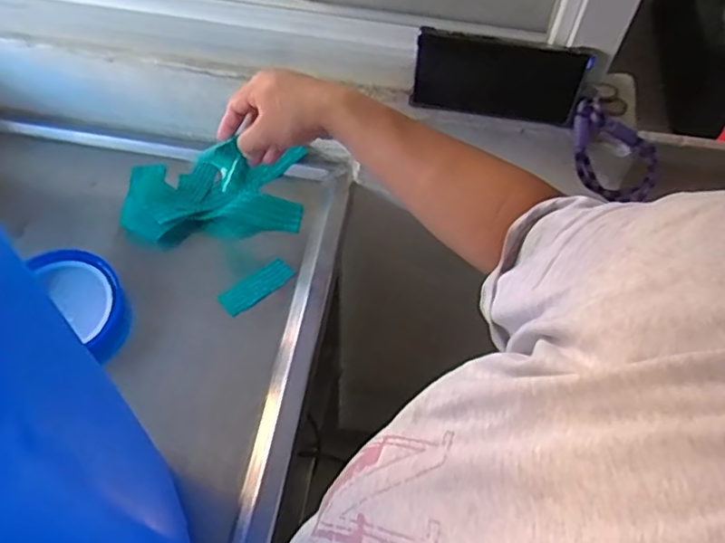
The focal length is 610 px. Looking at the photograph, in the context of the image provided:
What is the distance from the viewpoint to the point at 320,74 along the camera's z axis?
0.663 meters

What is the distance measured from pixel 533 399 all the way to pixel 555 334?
42mm

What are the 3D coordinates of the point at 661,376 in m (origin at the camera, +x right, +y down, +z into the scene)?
(0.104, 0.036, 0.213)

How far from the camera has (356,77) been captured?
25.95 inches

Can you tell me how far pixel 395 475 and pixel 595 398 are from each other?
0.302ft

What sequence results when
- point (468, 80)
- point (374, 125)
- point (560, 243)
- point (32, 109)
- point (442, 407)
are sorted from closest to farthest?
point (442, 407) < point (560, 243) < point (374, 125) < point (32, 109) < point (468, 80)

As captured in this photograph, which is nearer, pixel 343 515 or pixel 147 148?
pixel 343 515

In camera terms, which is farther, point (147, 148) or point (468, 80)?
point (468, 80)

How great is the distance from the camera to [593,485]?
209 mm

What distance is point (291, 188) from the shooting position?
0.750 metres

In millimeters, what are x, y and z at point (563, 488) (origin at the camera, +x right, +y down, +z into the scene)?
(71, 77, 216)

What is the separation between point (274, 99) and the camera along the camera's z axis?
1.721ft

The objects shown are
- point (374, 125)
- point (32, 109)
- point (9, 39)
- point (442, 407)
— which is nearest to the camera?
point (442, 407)

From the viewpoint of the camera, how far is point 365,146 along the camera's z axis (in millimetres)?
511

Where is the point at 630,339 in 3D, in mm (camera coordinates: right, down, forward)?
(103, 26, 236)

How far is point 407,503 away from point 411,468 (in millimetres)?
15

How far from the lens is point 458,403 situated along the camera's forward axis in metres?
0.275

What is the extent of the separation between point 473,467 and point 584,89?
49.5 centimetres

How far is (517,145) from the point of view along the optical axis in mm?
645

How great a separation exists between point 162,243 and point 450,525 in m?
0.537

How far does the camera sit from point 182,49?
2.186 ft

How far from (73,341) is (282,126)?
9.95 inches

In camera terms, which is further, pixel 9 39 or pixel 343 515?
pixel 9 39
